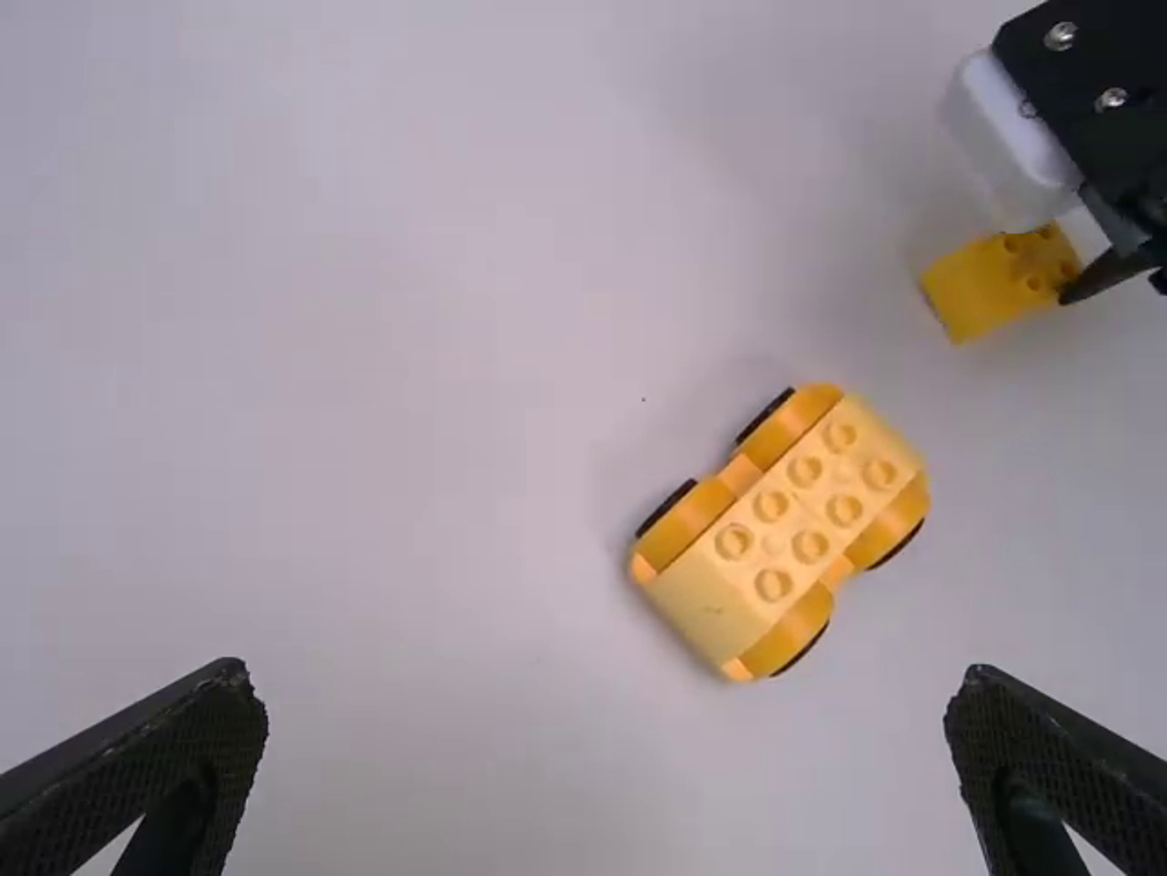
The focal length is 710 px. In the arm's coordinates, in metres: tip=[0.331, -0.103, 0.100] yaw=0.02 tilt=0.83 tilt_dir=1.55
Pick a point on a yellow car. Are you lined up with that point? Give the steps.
Yellow car: at (743, 557)
Spot straight below the gripper: (582, 712)
Error right in the picture ≈ 0.044 m
Error up in the picture ≈ 0.039 m
Picture right, in the arm's axes = (cos(yaw), sin(yaw)) = (cos(0.02), sin(0.02)) = (1.000, 0.020)
Picture up, in the arm's axes = (-sin(yaw), cos(yaw)) = (-0.020, 1.000)
Move = error right × picture right + error up × picture up = 0.044 × (1.000, 0.020) + 0.039 × (-0.020, 1.000) = (0.043, 0.040) m
Goal = tip + move = (0.331, -0.103) + (0.043, 0.040) = (0.374, -0.063) m
Distance to move = √(0.043² + 0.040²) = 0.059 m
Lined up (within 0.02 m)? 0.059 ≥ 0.02, so no
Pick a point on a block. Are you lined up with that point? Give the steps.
Block: at (1003, 278)
Spot straight below the gripper: (582, 712)
Error right in the picture ≈ 0.152 m
Error up in the picture ≈ 0.145 m
Picture right, in the arm's axes = (cos(yaw), sin(yaw)) = (cos(0.02), sin(0.02)) = (1.000, 0.020)
Picture up, in the arm's axes = (-sin(yaw), cos(yaw)) = (-0.020, 1.000)
Move = error right × picture right + error up × picture up = 0.152 × (1.000, 0.020) + 0.145 × (-0.020, 1.000) = (0.149, 0.148) m
Goal = tip + move = (0.331, -0.103) + (0.149, 0.148) = (0.480, 0.045) m
Distance to move = √(0.149² + 0.148²) = 0.210 m
Lined up (within 0.02 m)? 0.210 ≥ 0.02, so no
